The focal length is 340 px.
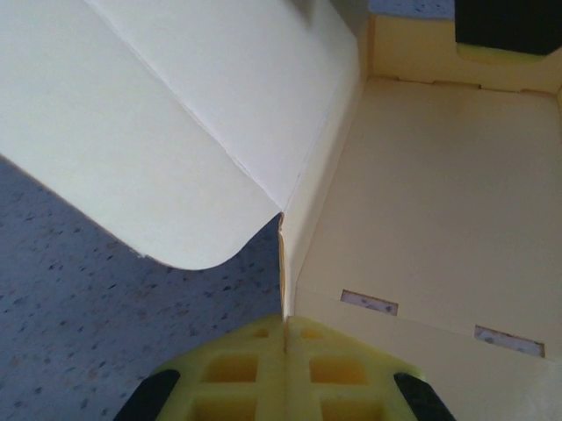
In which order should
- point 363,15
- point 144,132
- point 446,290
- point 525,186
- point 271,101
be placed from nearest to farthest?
point 144,132 → point 271,101 → point 446,290 → point 525,186 → point 363,15

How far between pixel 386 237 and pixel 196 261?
9.0cm

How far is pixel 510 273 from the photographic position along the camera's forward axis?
0.12 meters

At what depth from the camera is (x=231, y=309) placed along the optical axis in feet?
0.42

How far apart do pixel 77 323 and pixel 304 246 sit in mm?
92

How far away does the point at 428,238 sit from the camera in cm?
13.5

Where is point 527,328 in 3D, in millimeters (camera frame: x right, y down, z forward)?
(80, 39, 110)

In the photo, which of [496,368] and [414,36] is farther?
[414,36]

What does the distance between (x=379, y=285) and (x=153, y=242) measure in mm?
89

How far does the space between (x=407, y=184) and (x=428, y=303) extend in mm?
56

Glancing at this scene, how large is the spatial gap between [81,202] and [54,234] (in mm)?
132

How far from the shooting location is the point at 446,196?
14.6cm

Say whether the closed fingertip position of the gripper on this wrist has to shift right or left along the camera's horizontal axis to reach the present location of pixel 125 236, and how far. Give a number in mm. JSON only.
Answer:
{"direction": "left", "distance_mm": 28}

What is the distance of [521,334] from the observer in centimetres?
10.9

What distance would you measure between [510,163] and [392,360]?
0.13m

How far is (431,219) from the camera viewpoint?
0.460ft

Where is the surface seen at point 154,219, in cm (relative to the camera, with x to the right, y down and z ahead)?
(-2.3, 0.2, 6.2)

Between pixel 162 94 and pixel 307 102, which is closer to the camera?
pixel 162 94

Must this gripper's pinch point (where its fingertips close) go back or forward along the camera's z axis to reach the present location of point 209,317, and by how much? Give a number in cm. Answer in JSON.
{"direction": "forward", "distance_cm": 3.4}

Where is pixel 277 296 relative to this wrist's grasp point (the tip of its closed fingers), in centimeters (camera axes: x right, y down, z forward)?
(-0.3, -0.1, 3.6)

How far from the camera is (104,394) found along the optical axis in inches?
4.48

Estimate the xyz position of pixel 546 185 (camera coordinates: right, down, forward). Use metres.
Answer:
(0.112, -0.010, 0.143)

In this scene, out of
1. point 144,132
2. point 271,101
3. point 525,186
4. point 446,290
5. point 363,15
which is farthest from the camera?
point 363,15

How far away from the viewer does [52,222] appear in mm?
165

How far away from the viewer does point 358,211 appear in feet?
0.48

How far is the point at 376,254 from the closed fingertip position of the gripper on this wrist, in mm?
56

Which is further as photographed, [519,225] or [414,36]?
[414,36]
